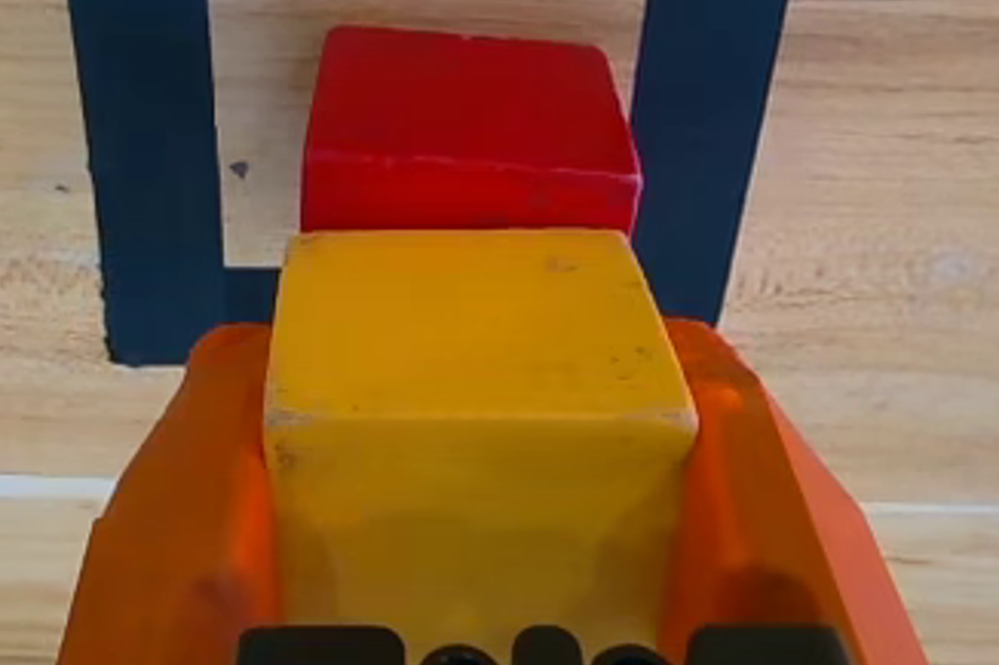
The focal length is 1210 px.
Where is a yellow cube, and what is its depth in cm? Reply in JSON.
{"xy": [482, 418], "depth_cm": 11.6}
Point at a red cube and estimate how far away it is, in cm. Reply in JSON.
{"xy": [442, 133], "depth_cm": 14.0}
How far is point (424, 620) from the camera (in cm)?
13.0
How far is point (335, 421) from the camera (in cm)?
11.6
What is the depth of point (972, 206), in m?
0.187
